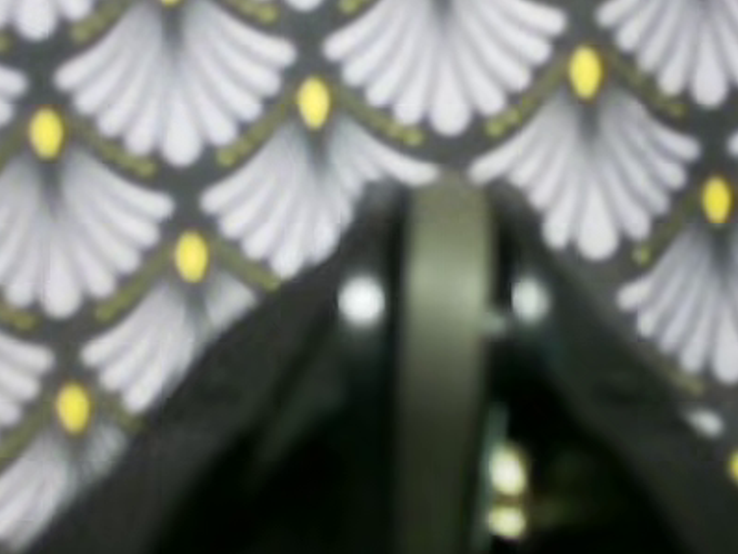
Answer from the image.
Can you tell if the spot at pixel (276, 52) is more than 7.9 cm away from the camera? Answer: Yes
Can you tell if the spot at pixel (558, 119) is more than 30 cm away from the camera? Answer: No
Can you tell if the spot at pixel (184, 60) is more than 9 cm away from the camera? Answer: Yes
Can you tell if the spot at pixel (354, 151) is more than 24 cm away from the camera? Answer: No
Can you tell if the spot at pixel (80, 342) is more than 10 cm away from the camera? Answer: Yes
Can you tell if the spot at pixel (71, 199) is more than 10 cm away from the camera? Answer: Yes
